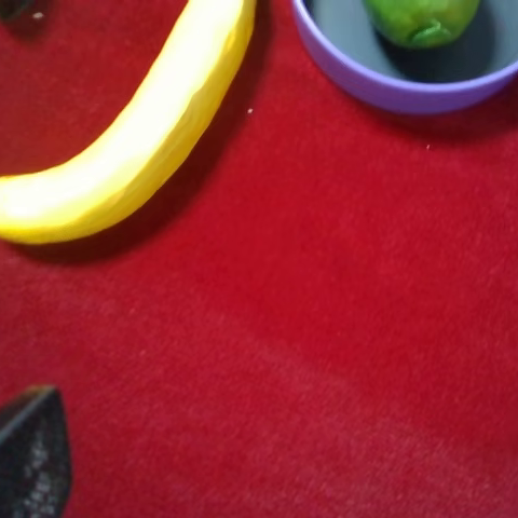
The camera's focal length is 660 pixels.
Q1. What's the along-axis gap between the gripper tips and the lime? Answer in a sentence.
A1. That'd be 23.7 cm.

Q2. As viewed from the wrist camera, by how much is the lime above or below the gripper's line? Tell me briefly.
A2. 5.6 cm up relative to the gripper axis.

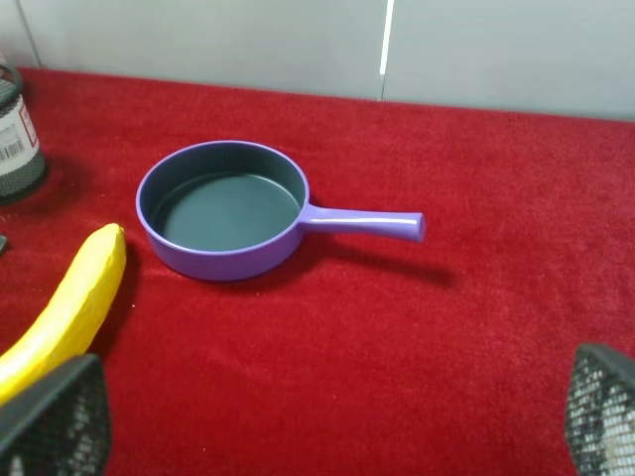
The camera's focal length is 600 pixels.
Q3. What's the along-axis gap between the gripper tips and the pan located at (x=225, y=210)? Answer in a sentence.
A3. That'd be 41.9 cm.

